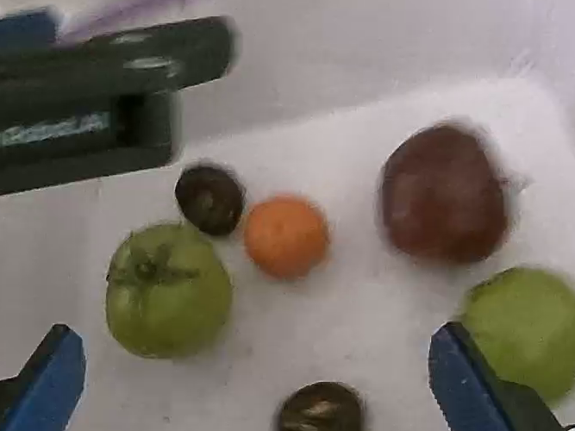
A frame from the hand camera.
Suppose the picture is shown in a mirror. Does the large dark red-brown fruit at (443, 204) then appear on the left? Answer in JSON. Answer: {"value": "yes"}
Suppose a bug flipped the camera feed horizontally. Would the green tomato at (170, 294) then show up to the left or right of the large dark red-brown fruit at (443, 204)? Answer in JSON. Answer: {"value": "right"}
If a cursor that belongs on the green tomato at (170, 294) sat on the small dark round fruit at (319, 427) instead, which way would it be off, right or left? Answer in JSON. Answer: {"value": "right"}
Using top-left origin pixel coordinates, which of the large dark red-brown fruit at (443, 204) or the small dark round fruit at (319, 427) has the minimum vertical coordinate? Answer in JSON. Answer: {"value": "the large dark red-brown fruit"}
